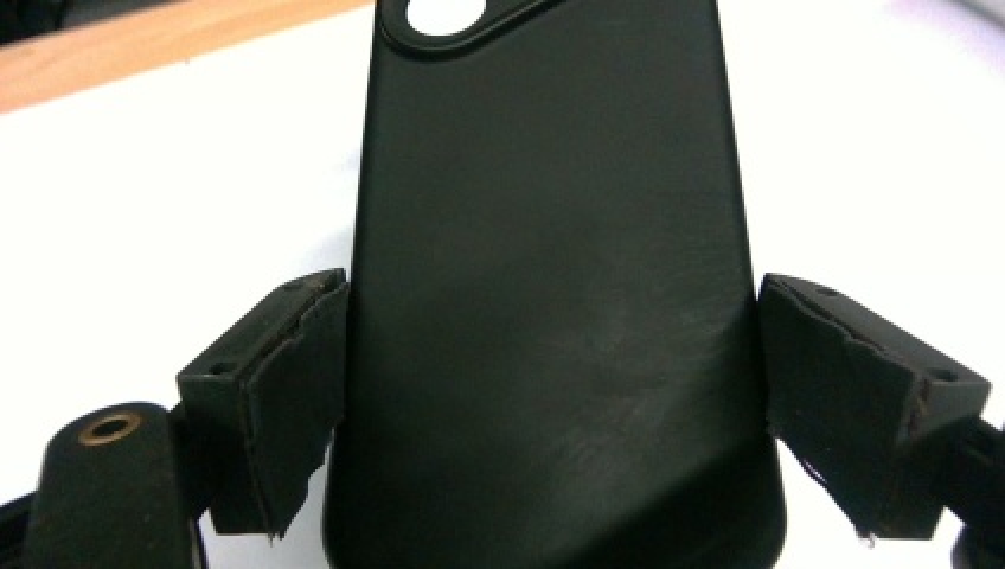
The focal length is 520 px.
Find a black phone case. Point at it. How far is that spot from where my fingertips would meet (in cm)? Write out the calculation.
Where the fingertips would meet: pixel (546, 319), depth: about 11.4 cm
Black phone case: pixel (555, 444), depth: about 7.9 cm
Ahead = object depth - fingertip depth = 7.9 - 11.4 = -3.5 cm
Right of the fingertips: about -0.1 cm
Down from the fingertips: about 1.7 cm
Distance = sqrt(ahead^2 + right^2 + down^2) = sqrt((-3.5)^2 + (-0.1)^2 + 1.7^2) = 3.9 cm
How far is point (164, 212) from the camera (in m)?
0.210
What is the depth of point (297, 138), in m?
0.231
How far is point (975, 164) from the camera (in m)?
0.220
